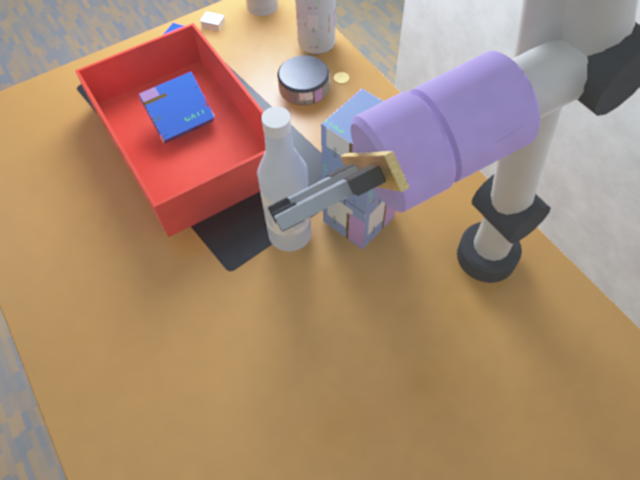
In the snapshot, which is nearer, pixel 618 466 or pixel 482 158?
pixel 482 158

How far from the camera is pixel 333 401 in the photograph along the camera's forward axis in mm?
674

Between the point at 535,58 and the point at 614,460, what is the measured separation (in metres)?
0.482

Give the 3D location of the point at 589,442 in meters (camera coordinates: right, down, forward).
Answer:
(0.306, 0.230, 0.644)

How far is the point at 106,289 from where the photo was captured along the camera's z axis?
756 mm

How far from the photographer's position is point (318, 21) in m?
0.921

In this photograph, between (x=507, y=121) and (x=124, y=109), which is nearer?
(x=507, y=121)

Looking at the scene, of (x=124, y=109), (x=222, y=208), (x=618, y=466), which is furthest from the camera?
(x=124, y=109)

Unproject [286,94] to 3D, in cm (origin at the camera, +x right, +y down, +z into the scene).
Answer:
(-5.4, -23.3, 91.0)

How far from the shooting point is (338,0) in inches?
84.65

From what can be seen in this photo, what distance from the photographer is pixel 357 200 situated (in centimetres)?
69.4

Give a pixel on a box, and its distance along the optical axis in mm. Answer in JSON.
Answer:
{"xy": [177, 107], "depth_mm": 862}

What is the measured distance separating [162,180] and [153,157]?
48 mm

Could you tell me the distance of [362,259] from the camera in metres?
0.772

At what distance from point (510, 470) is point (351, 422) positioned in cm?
18.3

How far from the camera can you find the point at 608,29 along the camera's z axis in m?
0.361

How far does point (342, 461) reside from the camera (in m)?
0.639

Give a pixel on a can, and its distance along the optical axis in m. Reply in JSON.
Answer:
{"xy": [303, 80], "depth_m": 0.902}

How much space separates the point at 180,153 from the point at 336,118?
0.328m
